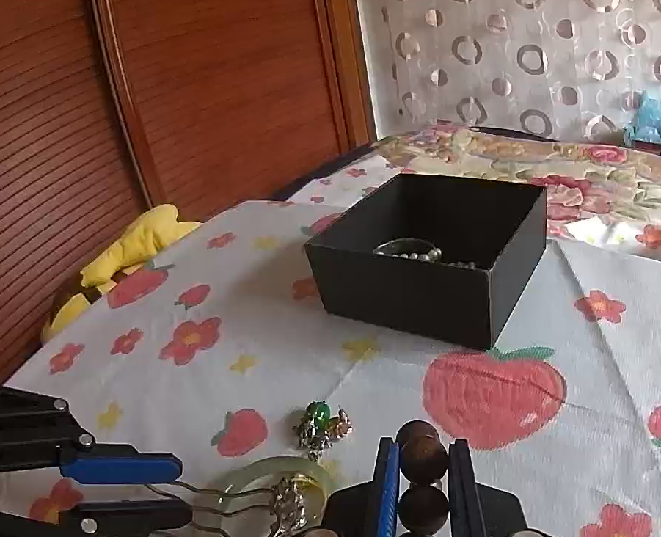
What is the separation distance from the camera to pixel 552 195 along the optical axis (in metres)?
1.02

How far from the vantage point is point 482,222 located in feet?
1.10

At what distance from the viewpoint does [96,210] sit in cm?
90.2

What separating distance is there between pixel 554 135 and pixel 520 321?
197.6 centimetres

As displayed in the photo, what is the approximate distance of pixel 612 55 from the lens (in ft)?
5.00

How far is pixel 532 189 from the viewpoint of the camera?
300 mm

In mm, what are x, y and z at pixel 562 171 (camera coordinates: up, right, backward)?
(296, 632, -1133)

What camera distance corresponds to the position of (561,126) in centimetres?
184.3

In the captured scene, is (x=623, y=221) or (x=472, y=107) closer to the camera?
(x=623, y=221)

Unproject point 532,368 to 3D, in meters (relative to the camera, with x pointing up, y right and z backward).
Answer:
(-0.055, 0.113, -0.230)

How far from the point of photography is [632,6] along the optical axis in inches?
53.03

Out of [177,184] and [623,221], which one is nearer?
[623,221]

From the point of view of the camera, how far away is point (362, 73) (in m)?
2.27

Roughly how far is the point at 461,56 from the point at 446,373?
2.12 meters

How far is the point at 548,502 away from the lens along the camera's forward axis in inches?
6.30

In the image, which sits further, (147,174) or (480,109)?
(480,109)

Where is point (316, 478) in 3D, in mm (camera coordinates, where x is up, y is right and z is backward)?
(-102, -10, -205)

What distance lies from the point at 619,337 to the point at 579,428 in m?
0.08

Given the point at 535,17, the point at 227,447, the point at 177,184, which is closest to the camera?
the point at 227,447

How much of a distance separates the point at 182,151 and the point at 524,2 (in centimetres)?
160.1

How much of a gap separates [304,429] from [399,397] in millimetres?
55

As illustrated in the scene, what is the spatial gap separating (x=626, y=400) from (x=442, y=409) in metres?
0.10

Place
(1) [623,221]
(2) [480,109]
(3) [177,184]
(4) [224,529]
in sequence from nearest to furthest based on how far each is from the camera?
(4) [224,529] < (1) [623,221] < (3) [177,184] < (2) [480,109]
